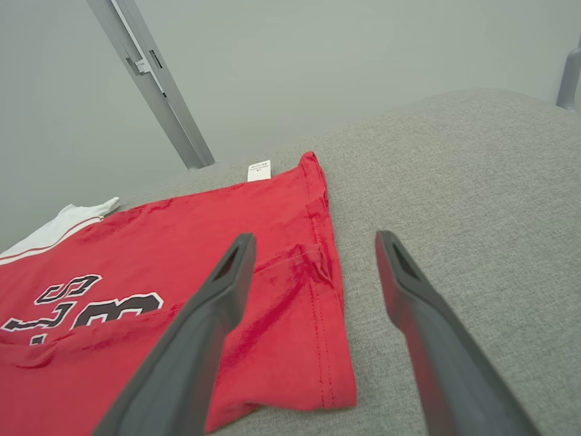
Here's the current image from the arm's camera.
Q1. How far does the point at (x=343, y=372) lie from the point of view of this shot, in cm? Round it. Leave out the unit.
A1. 16

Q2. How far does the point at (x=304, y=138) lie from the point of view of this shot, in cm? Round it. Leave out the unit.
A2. 41

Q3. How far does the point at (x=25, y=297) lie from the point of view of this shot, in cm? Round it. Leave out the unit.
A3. 30

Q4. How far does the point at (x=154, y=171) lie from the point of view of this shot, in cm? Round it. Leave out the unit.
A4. 76

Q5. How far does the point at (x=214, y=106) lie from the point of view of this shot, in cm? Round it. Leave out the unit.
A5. 67

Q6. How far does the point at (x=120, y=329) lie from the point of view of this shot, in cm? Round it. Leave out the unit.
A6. 22

